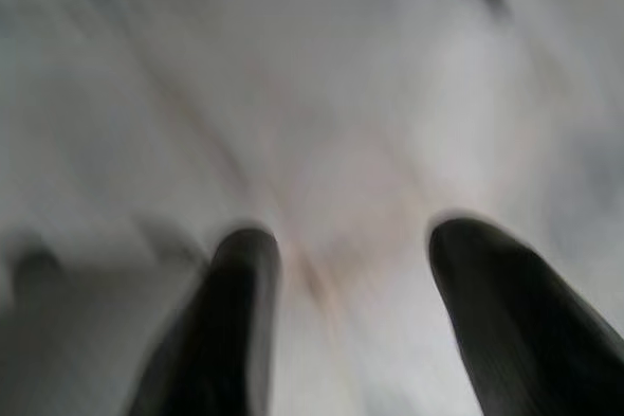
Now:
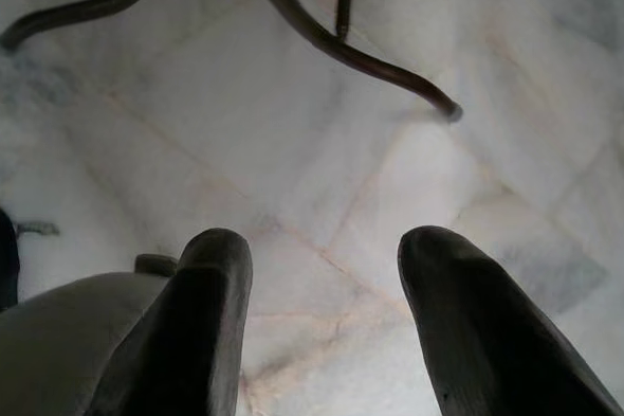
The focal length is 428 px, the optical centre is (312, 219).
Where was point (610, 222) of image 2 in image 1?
out of view
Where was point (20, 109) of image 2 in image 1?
[89, 30]
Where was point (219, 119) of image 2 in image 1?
[271, 22]
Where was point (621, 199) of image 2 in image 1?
out of view
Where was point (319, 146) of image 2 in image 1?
[368, 40]
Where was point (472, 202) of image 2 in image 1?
[523, 82]
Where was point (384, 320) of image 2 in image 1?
[448, 204]
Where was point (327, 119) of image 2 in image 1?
[373, 13]
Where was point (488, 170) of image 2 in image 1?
[536, 49]
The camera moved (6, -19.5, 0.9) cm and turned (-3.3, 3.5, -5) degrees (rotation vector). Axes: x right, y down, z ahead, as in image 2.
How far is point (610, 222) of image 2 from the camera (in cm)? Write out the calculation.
Same point in image 1: out of view, so can't triangulate
Estimated depth ≈ 67.1 cm
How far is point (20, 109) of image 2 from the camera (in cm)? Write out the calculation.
Same point in image 1: (89, 30)
Lens distortion: small
With the camera's turn undone = (89, 30) rotated by (3.3, -3.5, 5) degrees = (67, -29)
Parallax in y = -29 − 109 = -138 px
Pixels from centre = -29 − 219 = -248 px
Depth = (focal length × move down − pixels from centre × move ahead) / parallax = (428 × (-19.5) − (-248) × 0.9) / (-138) = (-8346 − (-223.2)) / (-138) = -8122.8 / (-138) = 58.9 cm
